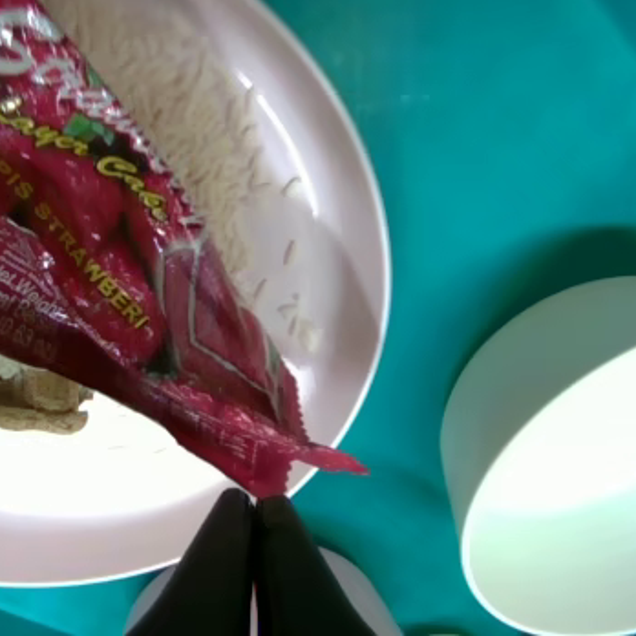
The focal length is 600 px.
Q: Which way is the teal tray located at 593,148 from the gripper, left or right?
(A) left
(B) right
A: (B)
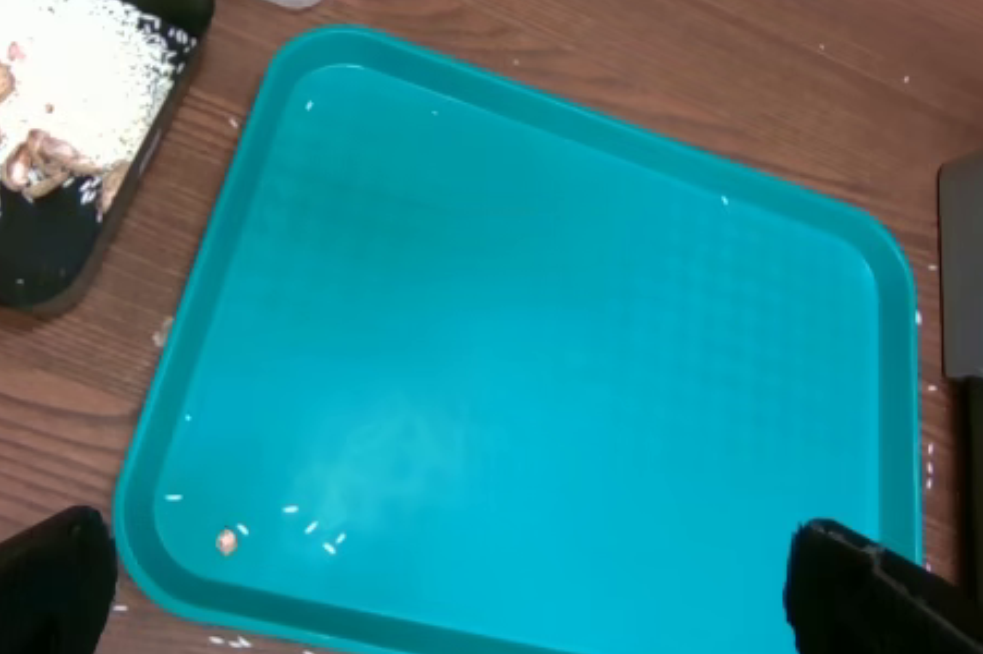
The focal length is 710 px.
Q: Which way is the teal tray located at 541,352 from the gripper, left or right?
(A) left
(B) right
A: (B)
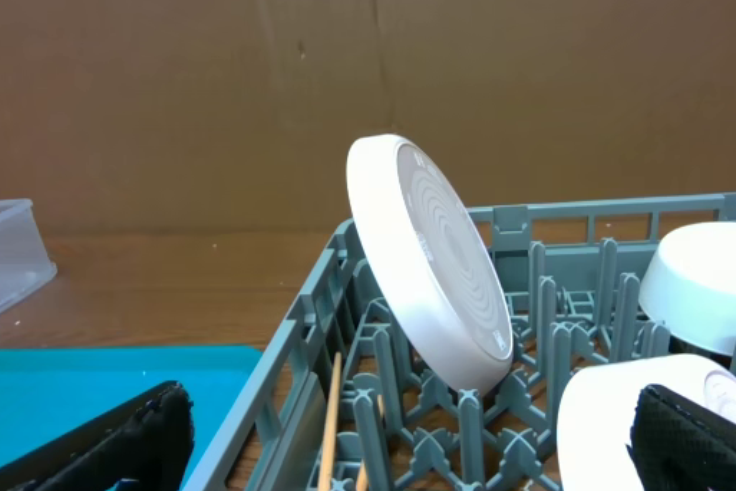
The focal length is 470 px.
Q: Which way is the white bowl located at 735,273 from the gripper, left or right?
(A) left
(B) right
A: (B)
